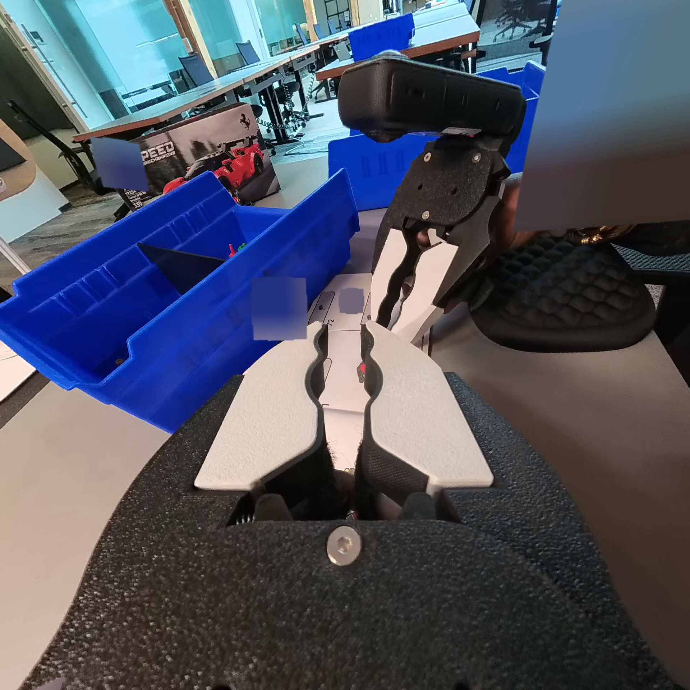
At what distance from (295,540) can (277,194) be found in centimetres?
64.7

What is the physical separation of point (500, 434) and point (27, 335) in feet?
1.273

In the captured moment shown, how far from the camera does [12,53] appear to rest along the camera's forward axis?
3121 millimetres

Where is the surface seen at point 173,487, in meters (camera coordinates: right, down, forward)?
(-0.038, 0.031, 0.063)

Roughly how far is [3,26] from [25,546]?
221.26 inches

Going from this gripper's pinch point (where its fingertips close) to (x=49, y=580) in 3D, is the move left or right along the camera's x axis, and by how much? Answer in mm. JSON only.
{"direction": "left", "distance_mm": 187}

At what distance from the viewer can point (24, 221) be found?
3.404 m

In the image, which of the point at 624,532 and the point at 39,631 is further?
the point at 39,631

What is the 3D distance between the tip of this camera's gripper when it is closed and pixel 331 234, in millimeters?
193

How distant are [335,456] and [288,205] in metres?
0.488

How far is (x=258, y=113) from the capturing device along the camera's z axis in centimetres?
332.2

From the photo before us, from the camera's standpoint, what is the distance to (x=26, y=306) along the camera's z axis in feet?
0.873

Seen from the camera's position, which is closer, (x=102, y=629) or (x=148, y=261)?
(x=102, y=629)

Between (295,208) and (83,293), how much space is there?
0.792 feet

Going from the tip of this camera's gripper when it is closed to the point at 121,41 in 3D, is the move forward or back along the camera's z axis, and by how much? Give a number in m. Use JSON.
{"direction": "forward", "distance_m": 3.619}

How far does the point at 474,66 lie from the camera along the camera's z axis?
1487 millimetres

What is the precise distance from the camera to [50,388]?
313 millimetres

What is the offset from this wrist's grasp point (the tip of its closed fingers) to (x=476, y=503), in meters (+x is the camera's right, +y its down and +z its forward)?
(0.027, 0.041, -0.085)

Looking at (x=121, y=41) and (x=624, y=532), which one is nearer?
(x=624, y=532)

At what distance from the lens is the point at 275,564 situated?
4.8 cm

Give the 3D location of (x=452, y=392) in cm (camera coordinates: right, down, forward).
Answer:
(3.2, 1.4, 8.7)

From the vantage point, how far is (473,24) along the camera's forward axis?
145.8 centimetres

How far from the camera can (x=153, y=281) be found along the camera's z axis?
34.8 cm

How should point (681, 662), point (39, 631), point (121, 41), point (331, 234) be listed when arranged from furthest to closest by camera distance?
1. point (121, 41)
2. point (331, 234)
3. point (39, 631)
4. point (681, 662)

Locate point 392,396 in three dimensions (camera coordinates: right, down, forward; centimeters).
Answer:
(1.4, 1.5, 8.6)

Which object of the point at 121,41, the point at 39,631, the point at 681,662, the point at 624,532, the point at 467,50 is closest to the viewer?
the point at 681,662

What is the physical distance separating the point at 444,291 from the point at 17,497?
36.3 centimetres
